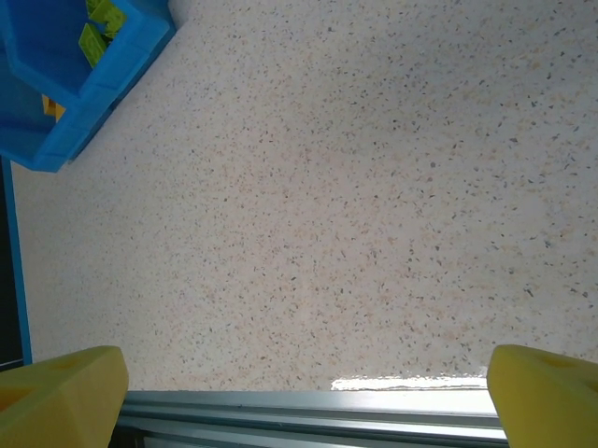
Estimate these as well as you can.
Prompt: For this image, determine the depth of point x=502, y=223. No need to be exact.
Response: 9in

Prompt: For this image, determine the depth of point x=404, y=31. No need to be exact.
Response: 10in

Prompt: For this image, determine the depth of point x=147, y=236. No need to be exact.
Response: 18in

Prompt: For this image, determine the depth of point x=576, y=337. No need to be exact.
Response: 8in

